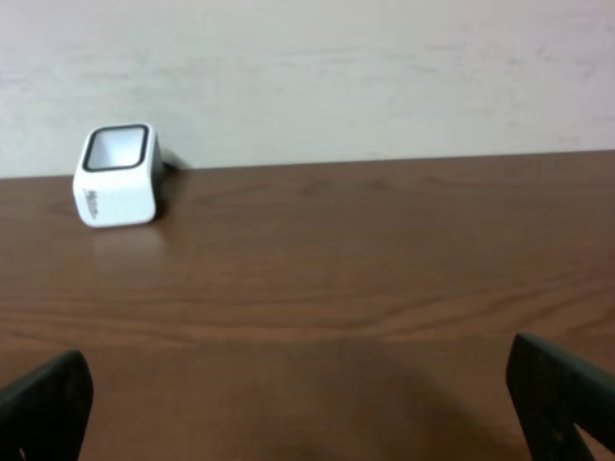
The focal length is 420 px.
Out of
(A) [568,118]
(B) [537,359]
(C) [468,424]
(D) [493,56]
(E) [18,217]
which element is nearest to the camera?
(B) [537,359]

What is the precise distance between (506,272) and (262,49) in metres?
0.392

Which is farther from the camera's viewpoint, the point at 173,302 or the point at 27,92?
the point at 27,92

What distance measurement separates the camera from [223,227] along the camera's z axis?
46.8cm

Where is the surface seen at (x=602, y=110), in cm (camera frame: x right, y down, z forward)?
(41.0, -16.7, 59.2)

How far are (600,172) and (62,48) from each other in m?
0.723

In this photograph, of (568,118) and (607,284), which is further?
(568,118)

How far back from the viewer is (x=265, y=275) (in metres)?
0.391

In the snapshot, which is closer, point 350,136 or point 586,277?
point 586,277

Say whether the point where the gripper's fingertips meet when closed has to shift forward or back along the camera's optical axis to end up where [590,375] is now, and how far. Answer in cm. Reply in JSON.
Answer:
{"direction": "back", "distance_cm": 2.0}

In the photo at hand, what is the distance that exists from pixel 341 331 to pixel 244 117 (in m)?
0.366

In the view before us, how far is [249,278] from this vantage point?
15.28 inches

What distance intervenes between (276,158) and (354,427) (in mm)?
430

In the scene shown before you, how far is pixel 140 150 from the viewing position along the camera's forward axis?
0.484 metres

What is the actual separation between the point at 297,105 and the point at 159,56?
193mm

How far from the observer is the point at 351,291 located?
1.204 ft

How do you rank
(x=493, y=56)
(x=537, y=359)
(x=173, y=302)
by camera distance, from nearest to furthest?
1. (x=537, y=359)
2. (x=173, y=302)
3. (x=493, y=56)

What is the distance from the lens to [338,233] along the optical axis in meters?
0.448

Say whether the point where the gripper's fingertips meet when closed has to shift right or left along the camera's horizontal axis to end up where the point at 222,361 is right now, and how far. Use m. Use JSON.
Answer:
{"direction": "left", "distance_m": 0.059}

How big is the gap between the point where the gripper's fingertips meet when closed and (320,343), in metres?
0.229

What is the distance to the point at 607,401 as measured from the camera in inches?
2.68

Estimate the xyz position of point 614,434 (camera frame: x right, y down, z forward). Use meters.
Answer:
(0.048, 0.032, 0.067)

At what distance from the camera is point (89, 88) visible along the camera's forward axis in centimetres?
55.2

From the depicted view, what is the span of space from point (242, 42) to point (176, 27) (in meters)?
0.086

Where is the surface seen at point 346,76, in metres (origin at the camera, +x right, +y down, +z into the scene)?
(0.051, -0.206, 0.556)

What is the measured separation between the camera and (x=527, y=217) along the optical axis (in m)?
0.465

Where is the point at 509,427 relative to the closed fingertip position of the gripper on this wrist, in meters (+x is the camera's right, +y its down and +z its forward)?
(0.127, 0.085, 0.161)
